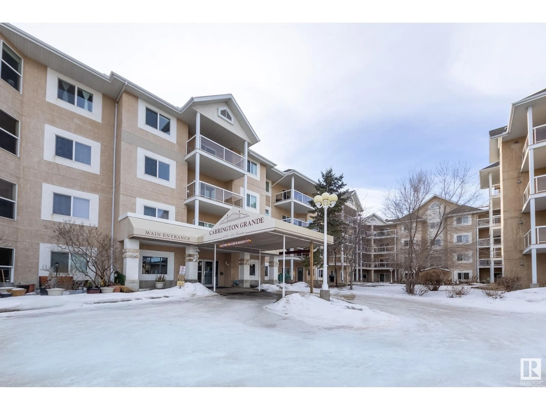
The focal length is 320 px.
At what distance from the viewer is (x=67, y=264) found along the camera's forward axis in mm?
17547

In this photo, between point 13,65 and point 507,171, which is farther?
point 507,171

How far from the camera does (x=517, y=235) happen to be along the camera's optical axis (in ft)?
74.4

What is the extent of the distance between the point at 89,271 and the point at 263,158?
17.9 m

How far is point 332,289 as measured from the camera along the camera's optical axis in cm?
2697

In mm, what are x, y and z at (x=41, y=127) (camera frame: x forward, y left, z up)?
(17469, 12484, 4179)

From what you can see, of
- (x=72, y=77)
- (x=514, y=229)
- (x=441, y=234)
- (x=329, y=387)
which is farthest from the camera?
(x=441, y=234)

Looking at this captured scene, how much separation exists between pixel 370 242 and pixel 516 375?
145 ft

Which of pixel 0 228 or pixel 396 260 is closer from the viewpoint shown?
pixel 0 228

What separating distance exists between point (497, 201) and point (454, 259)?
467 inches

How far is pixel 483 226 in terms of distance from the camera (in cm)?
4781

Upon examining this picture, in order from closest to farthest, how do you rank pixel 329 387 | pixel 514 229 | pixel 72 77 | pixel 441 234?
pixel 329 387, pixel 72 77, pixel 514 229, pixel 441 234

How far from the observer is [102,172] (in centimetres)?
1994

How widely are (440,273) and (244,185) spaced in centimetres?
1767

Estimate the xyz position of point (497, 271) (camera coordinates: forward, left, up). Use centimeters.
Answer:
(4762, -3301, -978)

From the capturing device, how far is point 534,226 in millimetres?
19438

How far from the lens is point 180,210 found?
22.9 m

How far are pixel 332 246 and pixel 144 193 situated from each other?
18.3 m

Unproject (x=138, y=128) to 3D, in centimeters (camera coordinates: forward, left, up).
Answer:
(2106, 873, 495)

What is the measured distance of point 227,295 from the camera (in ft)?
61.3

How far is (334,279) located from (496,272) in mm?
23326

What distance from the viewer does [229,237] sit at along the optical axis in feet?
54.9

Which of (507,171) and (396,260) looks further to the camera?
(396,260)
